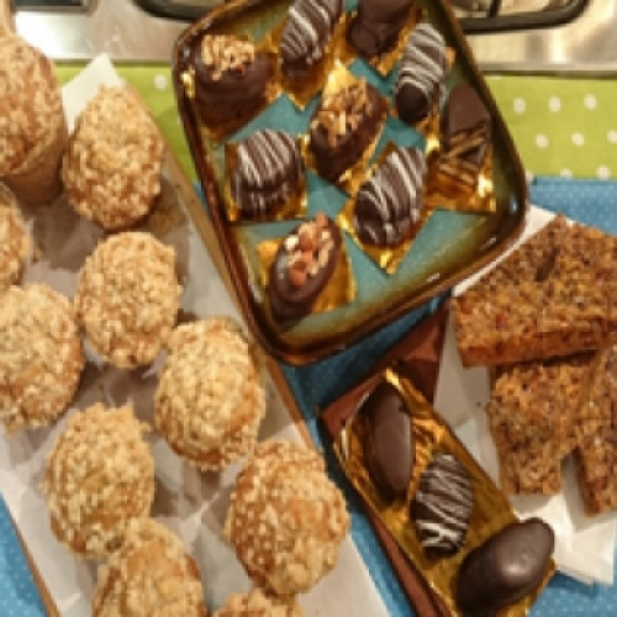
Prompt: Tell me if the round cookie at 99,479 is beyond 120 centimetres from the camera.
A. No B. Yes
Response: A. No

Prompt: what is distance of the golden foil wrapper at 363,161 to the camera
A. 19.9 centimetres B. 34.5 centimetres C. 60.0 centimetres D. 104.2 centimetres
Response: C. 60.0 centimetres

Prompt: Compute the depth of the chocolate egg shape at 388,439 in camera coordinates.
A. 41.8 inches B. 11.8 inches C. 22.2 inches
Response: C. 22.2 inches

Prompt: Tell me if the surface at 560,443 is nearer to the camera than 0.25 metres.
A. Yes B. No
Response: B. No

